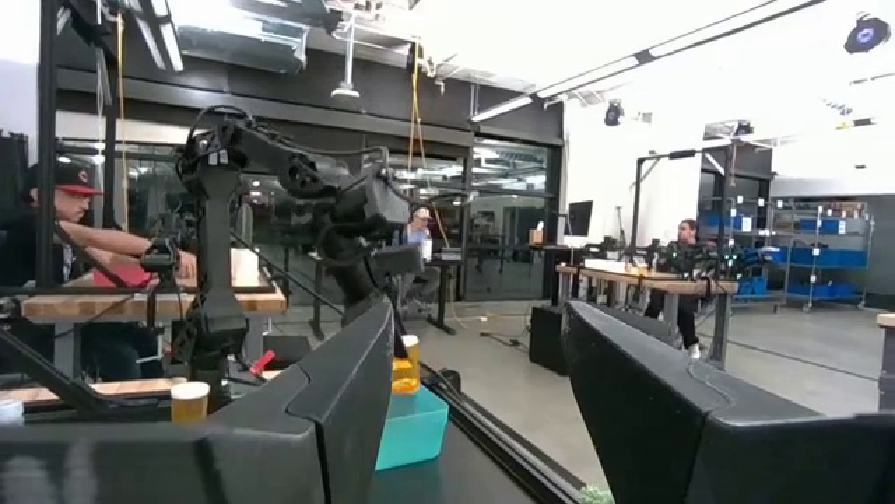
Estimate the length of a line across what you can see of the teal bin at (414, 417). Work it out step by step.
Real size ≈ 11.0 cm
Opposite edges: (406, 464), (424, 387)
Size in the image = √((424 - 406)² + (464 - 387)²) = 79 px
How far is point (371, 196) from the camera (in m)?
0.489
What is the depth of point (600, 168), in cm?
522.9
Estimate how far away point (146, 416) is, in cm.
64.1
